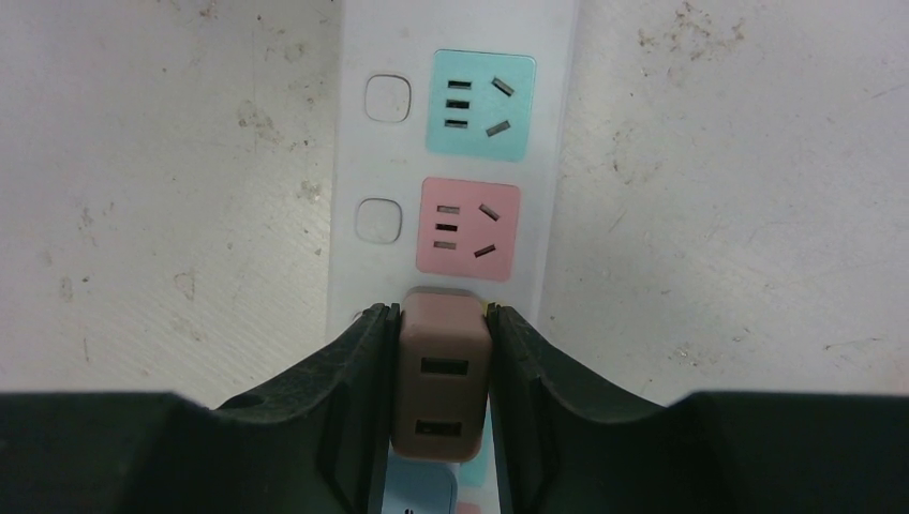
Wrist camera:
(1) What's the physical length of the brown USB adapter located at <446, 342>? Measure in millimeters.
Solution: 47 mm
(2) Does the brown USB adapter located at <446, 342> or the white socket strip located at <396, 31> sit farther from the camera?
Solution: the white socket strip
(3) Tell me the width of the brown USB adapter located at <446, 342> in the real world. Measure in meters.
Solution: 0.024 m
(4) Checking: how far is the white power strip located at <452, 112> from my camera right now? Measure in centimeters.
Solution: 15.6 cm
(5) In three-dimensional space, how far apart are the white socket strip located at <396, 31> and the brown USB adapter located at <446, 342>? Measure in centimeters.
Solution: 10.2 cm
